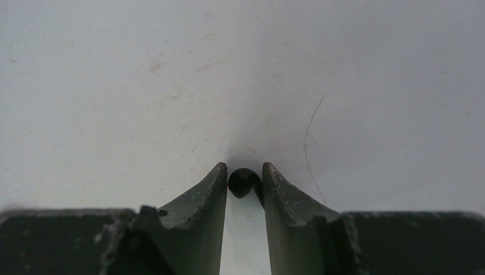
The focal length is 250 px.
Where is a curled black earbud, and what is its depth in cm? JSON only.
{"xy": [245, 180], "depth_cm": 14.6}
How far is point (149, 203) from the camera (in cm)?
15.0
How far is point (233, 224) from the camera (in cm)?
15.0
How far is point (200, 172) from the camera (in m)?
0.150
